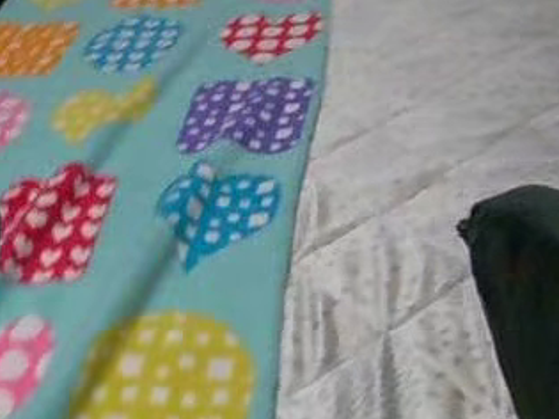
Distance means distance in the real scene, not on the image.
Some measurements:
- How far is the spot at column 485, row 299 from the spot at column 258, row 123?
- I'd say 0.656 metres.
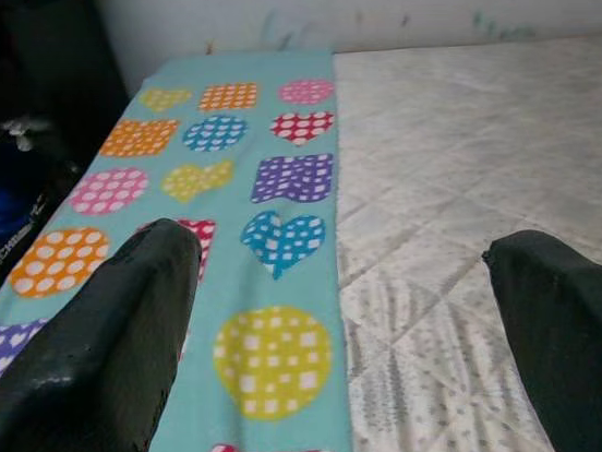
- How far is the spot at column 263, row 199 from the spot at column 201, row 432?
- I'd say 0.377 metres.
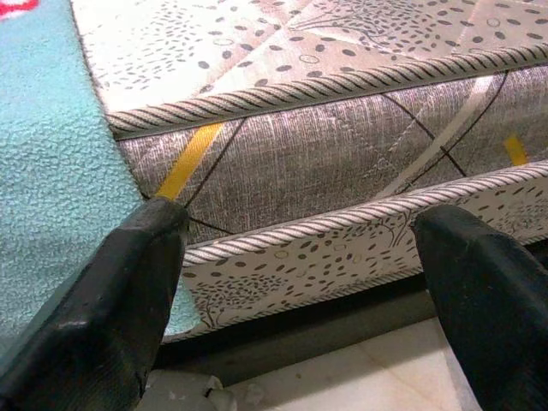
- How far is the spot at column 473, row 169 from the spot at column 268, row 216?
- I'd say 0.133 metres.
